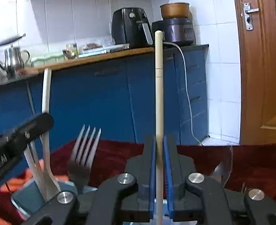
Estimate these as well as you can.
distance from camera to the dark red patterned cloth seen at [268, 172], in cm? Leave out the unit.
28.0
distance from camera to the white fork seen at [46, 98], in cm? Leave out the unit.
19.3
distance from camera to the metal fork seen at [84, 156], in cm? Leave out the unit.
18.8
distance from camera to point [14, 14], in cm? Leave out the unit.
90.6
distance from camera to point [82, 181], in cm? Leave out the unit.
18.3
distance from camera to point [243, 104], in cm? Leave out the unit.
124.0
